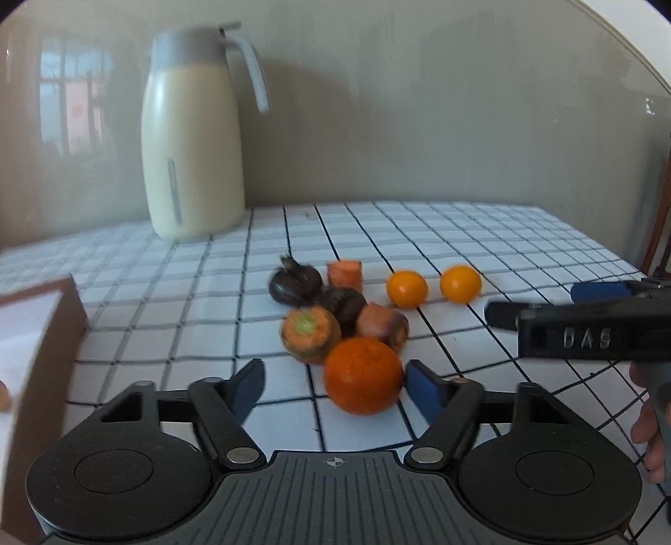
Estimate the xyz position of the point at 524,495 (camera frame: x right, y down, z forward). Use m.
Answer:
(0.037, 0.040, 0.042)

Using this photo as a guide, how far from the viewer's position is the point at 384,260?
328 millimetres

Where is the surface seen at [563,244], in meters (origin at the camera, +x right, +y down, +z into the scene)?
(0.359, -0.072, 0.395)

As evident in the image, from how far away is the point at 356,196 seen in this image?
510 millimetres

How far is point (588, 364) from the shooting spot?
18.5 cm

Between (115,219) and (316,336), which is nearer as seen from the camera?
(316,336)

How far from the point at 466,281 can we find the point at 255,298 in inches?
7.06

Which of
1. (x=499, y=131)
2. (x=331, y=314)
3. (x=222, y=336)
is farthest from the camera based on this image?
(x=499, y=131)

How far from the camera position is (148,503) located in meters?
0.040

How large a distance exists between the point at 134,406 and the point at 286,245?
290 millimetres

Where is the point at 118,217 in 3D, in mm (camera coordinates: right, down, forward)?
(-375, -125, 440)

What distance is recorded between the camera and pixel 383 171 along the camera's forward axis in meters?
0.495

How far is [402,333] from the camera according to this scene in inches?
7.76

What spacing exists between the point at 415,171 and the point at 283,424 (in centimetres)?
47.3

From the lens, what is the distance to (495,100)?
44.9cm

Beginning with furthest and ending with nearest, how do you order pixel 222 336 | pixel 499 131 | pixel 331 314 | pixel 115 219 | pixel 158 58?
pixel 499 131 > pixel 115 219 > pixel 158 58 > pixel 222 336 > pixel 331 314

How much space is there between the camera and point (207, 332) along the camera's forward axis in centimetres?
22.3

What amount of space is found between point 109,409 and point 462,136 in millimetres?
592

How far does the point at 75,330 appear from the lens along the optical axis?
0.191 m

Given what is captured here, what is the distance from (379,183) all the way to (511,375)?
0.400 m

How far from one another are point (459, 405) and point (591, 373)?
19.3 cm

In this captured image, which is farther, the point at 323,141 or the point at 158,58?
the point at 323,141

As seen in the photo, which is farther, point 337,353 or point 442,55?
point 442,55
